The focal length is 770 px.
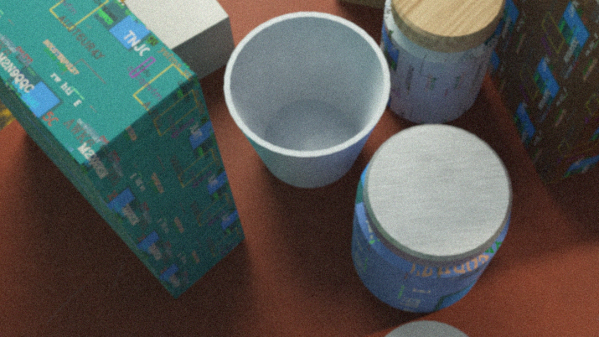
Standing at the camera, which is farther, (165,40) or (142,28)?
(165,40)

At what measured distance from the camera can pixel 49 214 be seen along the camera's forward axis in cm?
48.3

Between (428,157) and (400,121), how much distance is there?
122 mm

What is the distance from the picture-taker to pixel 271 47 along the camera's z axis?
1.498ft

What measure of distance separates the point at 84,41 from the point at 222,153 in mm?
202

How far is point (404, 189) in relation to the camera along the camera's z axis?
0.375 meters

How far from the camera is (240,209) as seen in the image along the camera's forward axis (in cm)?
48.0

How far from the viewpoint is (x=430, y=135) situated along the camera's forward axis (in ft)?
1.269

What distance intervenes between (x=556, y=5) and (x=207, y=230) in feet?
0.708

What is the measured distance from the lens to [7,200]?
487 millimetres

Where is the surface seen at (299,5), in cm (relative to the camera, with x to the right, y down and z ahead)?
(0.0, -11.4, 54.0)

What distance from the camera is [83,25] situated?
0.303 m

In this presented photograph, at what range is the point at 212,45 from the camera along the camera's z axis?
49.4cm

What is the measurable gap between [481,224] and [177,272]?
0.168 meters

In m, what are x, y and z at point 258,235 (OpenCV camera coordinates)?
(-0.025, 0.041, 0.473)

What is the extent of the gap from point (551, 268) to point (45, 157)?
323mm

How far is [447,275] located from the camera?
378 millimetres

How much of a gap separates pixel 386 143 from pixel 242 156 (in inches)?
5.32

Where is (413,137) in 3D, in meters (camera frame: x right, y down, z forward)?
(0.057, -0.016, 0.387)
